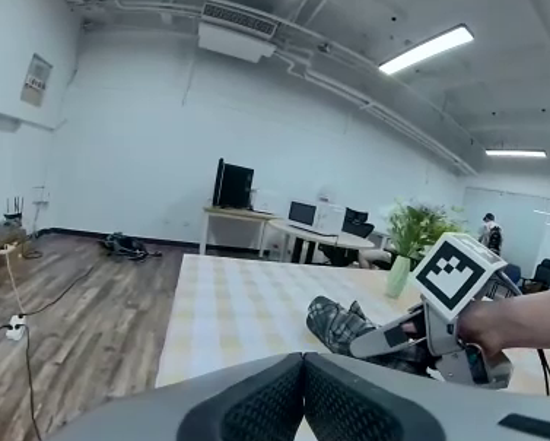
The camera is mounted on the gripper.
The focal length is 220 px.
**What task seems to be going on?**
Someone seems to be using a hand-held gripper to handle a dark plaid item on a table.

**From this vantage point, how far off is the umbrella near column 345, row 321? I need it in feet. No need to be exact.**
1 foot

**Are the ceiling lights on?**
Yes, the ceiling lights are on.

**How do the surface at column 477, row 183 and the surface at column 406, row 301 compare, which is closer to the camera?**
The surface at column 406, row 301

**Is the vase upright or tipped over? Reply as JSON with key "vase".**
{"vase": "upright"}

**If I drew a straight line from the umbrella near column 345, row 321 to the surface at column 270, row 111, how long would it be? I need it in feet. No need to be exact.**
13 feet

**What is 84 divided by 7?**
12

